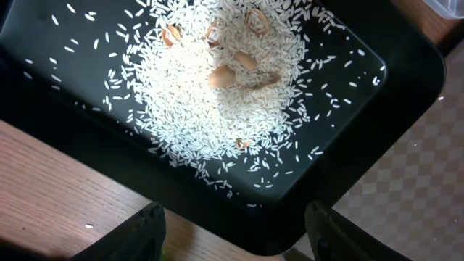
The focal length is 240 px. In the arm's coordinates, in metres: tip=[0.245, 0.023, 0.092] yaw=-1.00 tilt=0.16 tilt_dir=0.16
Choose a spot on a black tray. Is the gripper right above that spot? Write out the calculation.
Black tray: at (264, 228)
Where the gripper would land: (224, 135)
Error right in the image ~ 0.036 m
Error up in the image ~ -0.085 m
Image right, in the arm's axes = (cos(yaw), sin(yaw)) = (cos(-1.00), sin(-1.00)) = (0.540, -0.841)
Image up, in the arm's axes = (-sin(yaw), cos(yaw)) = (0.841, 0.540)
Move = error right * image right + error up * image up = 0.036 * (0.540, -0.841) + (-0.085) * (0.841, 0.540) = (-0.052, -0.076) m
New position = tip + move = (0.245, 0.023) + (-0.052, -0.076) = (0.193, -0.053) m
Distance to move = sqrt((-0.052)**2 + (-0.076)**2) = 0.092 m
Lined up (within 0.02 m)? 0.092 >= 0.02, so no
